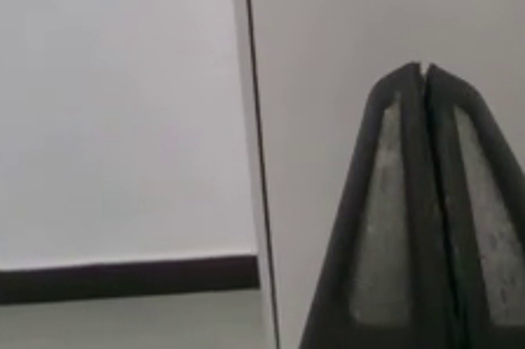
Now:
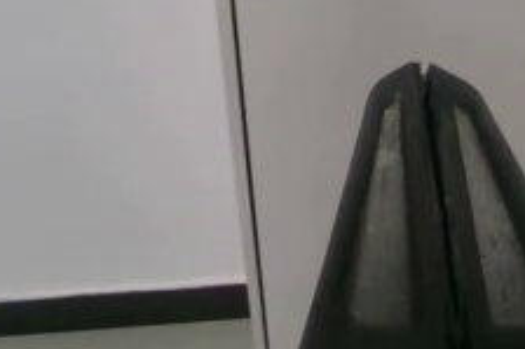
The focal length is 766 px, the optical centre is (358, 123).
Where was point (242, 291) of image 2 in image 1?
[253, 263]
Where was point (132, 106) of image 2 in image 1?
[147, 79]
